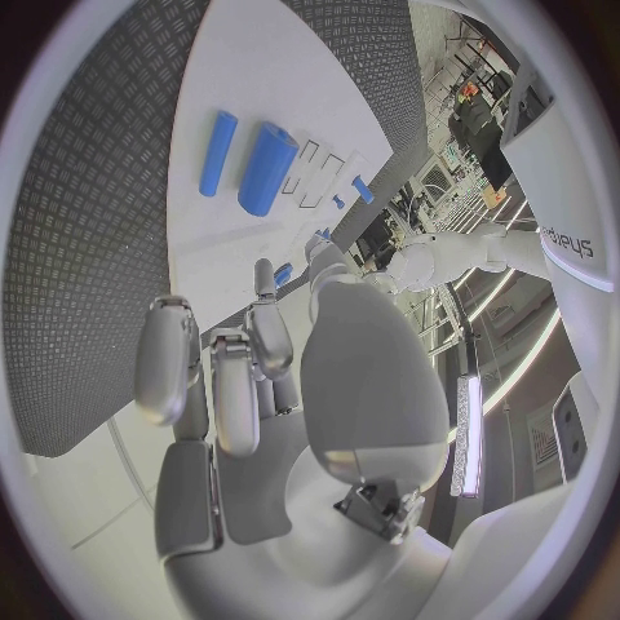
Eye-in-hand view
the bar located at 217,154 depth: 9.0 cm
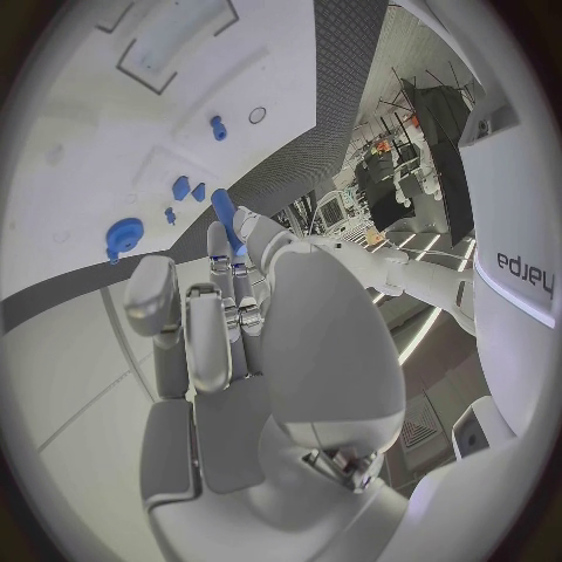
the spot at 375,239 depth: 330.8 cm
